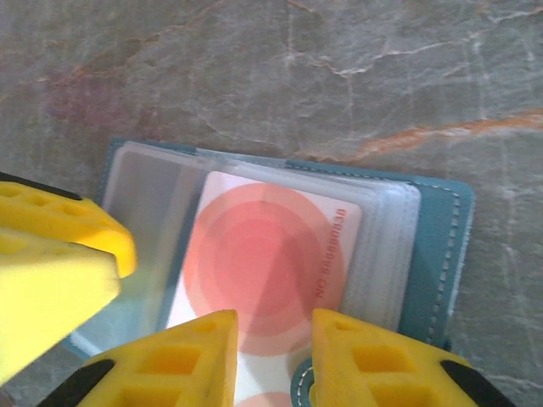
Pixel (487, 236) is at a depth of 88 mm.
Pixel (39, 343) is at a depth of 86 mm.
Pixel (136, 214) is at a depth of 146 mm.
Pixel (522, 326) is at a depth of 82 mm.
